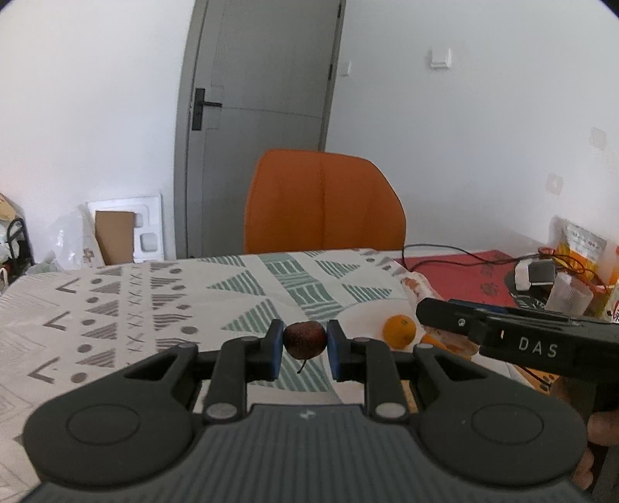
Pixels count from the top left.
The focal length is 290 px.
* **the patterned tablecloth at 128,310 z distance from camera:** 30.0 centimeters.
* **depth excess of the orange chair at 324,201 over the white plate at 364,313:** 47.4 centimeters.
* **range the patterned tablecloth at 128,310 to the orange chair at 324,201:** 59.7 centimeters.
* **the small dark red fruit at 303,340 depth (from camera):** 13.1 centimeters.
